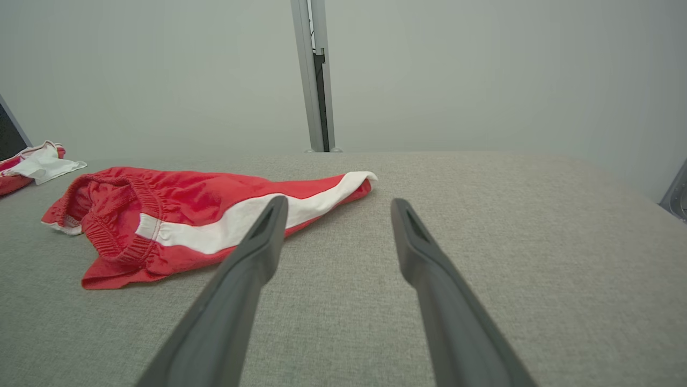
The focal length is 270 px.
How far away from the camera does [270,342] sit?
6.82 inches

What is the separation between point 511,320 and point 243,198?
22.7 centimetres

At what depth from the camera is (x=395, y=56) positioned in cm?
61.9

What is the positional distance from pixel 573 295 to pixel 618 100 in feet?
2.31

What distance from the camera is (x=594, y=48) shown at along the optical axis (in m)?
0.55

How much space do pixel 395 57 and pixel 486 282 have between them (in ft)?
1.87

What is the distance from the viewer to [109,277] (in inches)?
8.76

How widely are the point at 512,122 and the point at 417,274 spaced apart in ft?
2.42

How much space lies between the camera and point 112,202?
0.24 metres

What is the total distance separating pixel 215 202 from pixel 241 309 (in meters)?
0.21

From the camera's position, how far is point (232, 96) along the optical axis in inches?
27.65

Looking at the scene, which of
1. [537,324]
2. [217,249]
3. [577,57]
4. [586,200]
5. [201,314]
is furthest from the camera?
[577,57]

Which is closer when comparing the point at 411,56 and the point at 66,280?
the point at 66,280

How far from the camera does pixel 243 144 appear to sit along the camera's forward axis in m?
0.77

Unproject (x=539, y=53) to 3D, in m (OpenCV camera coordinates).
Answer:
(0.445, -0.308, 0.574)

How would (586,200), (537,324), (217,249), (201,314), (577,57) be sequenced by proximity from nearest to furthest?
1. (201,314)
2. (537,324)
3. (217,249)
4. (586,200)
5. (577,57)

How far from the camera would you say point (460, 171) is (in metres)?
0.35

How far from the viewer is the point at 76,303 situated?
207mm

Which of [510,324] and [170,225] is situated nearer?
[510,324]

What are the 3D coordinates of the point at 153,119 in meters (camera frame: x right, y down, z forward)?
(-0.554, -0.208, 0.760)

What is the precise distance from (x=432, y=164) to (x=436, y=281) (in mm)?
333

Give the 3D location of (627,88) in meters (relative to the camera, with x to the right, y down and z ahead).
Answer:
(0.670, -0.239, 0.579)

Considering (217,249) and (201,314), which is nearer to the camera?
(201,314)
